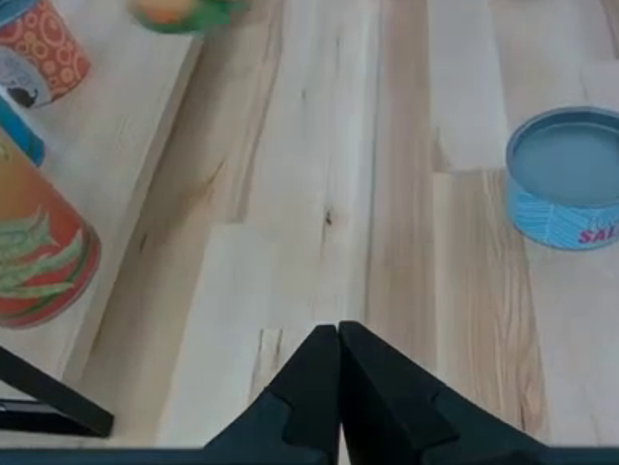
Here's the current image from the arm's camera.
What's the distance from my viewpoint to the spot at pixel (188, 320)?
The spot at pixel (188, 320) sits about 280 millimetres away.
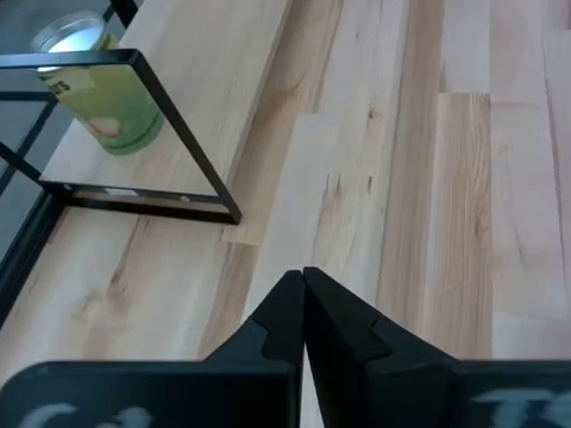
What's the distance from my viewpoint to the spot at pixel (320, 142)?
The spot at pixel (320, 142) sits about 371 millimetres away.
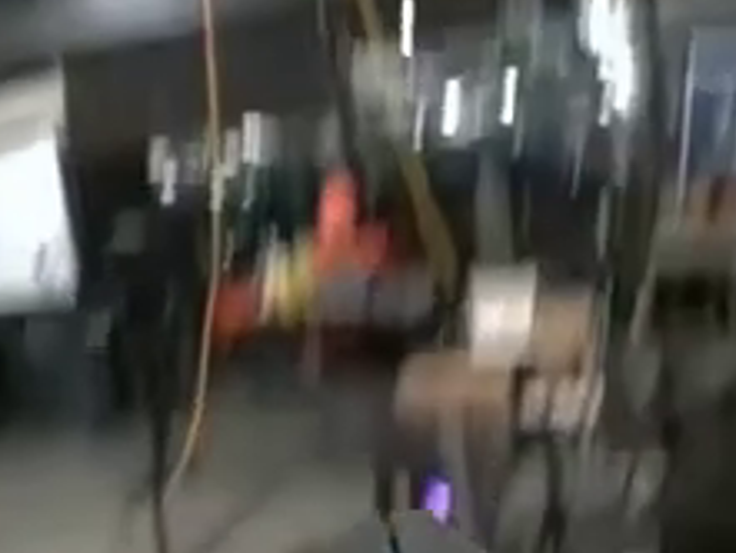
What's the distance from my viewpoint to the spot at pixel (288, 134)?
The spot at pixel (288, 134) sits about 4160 millimetres away.
